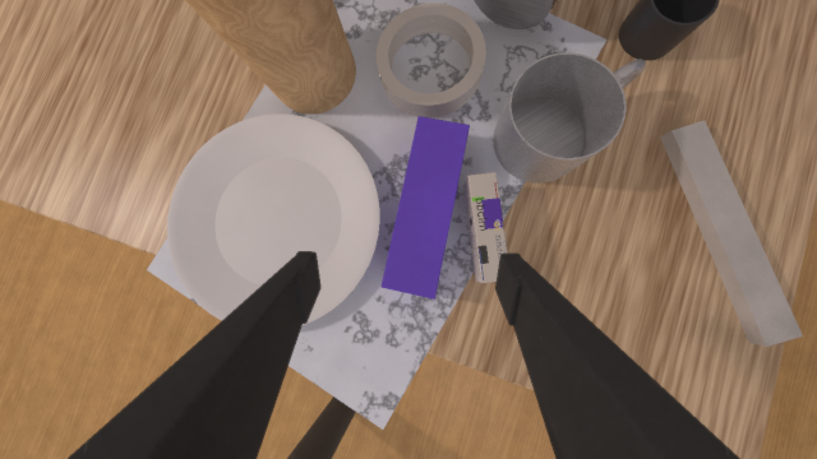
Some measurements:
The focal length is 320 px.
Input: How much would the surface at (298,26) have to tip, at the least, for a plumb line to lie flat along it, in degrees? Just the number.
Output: 1
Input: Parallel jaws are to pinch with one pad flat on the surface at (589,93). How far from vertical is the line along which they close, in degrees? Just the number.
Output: 90
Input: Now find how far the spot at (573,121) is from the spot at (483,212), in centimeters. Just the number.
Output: 12.7
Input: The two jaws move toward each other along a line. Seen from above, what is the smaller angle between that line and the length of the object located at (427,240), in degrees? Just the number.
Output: 78
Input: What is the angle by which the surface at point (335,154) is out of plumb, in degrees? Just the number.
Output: 71
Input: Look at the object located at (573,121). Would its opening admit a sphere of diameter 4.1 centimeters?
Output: Yes.
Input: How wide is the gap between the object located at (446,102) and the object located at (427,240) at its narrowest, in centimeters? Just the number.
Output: 1.6
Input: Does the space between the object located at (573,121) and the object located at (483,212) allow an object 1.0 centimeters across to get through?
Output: Yes.
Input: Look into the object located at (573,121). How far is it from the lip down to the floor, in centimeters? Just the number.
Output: 5.9
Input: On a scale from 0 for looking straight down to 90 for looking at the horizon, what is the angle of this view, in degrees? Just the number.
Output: 8
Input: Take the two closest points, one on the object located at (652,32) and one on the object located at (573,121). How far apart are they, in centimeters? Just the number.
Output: 3.8
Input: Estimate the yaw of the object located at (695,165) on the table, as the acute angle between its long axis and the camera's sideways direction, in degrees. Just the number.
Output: 73
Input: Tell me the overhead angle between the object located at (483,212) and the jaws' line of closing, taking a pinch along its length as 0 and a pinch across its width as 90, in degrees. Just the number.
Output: 84
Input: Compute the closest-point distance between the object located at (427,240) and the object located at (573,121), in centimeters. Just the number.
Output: 2.5
